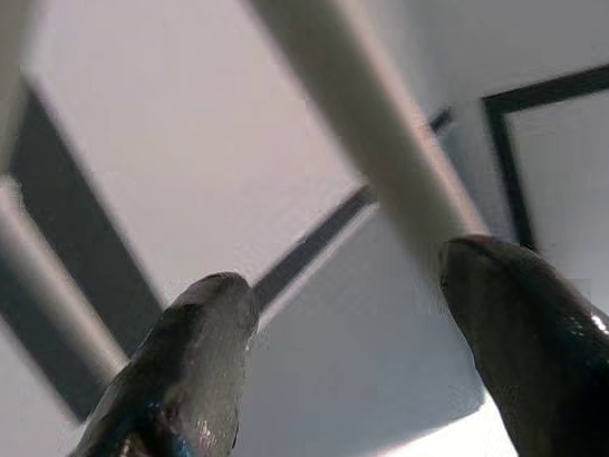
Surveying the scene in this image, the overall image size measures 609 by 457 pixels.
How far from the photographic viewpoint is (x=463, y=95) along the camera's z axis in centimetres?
97.6

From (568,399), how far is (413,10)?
0.957 meters

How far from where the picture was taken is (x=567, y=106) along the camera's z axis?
0.899m

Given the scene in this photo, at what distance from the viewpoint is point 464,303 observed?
3.51 inches

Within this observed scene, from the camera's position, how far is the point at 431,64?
935 millimetres

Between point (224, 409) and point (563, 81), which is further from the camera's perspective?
point (563, 81)

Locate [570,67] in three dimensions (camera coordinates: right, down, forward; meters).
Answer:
(0.524, -0.317, 0.878)

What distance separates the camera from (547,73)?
2.937ft

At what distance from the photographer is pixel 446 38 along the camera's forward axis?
0.938 m

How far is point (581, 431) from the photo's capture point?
0.061m

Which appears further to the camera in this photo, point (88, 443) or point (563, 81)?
point (563, 81)

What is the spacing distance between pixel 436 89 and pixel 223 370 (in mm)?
976

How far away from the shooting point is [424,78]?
3.004 feet

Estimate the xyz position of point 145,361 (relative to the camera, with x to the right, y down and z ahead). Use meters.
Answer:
(-0.023, 0.019, 0.066)

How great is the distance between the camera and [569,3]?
0.844 metres

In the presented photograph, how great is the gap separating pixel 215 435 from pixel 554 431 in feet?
0.165

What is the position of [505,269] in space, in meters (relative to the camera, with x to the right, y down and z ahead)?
(0.034, 0.007, 0.077)

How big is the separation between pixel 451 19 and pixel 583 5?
238mm

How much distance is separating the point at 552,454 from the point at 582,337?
0.74 inches
